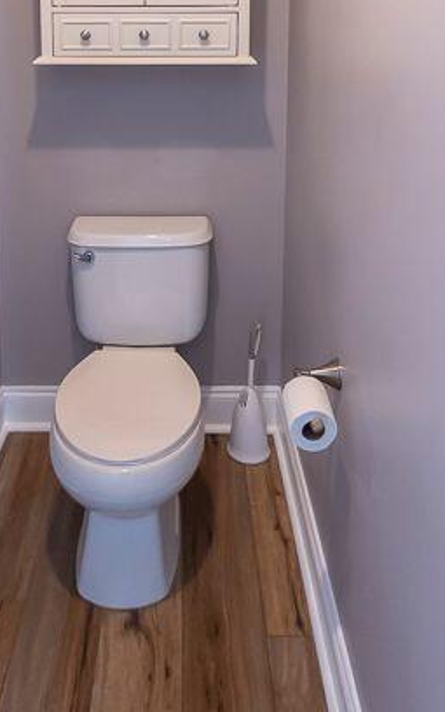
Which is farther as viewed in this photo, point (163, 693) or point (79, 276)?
point (79, 276)

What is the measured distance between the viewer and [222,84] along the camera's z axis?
283 centimetres

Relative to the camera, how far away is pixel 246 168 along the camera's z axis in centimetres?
290

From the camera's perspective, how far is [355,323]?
70.3 inches

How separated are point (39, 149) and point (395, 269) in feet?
5.52

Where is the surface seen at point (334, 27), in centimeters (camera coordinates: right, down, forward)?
(22, -66, 200)

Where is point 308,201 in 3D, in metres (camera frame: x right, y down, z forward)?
(0.21, -0.37, 2.45)

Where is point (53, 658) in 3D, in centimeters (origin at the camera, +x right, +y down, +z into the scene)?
(-34, 61, 209)

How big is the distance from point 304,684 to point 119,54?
1.59 meters

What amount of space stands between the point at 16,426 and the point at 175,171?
93 cm

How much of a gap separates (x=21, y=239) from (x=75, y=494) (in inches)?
42.5

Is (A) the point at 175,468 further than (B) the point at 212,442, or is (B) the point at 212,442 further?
(B) the point at 212,442

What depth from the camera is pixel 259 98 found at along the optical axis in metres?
2.84

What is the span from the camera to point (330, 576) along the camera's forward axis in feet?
6.81

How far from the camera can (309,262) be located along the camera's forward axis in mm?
2417

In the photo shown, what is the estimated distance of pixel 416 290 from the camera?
4.34 ft

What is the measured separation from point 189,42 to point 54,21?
0.35 m

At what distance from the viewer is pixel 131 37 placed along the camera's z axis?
2579 millimetres

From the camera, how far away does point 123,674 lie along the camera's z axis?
2.05m

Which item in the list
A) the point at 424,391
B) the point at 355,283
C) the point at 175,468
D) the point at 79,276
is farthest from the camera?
the point at 79,276

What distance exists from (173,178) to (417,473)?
175 cm

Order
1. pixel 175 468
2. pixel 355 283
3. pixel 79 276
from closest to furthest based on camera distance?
pixel 355 283
pixel 175 468
pixel 79 276

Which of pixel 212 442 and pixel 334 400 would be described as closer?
pixel 334 400
